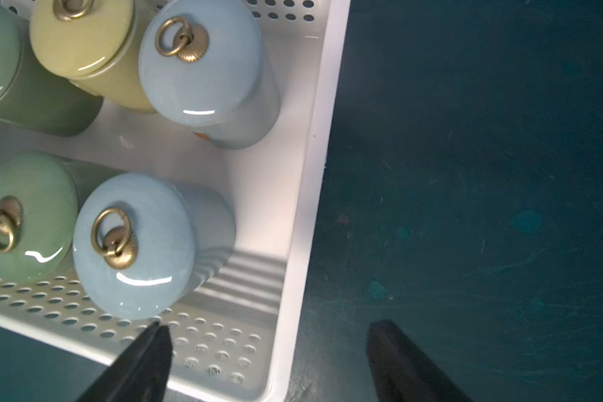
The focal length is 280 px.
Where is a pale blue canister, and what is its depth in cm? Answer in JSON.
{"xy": [206, 73], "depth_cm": 16.0}
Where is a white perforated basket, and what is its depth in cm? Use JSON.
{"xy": [234, 325], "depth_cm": 21.2}
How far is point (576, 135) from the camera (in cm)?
20.4
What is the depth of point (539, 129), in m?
0.208
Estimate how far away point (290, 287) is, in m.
0.155
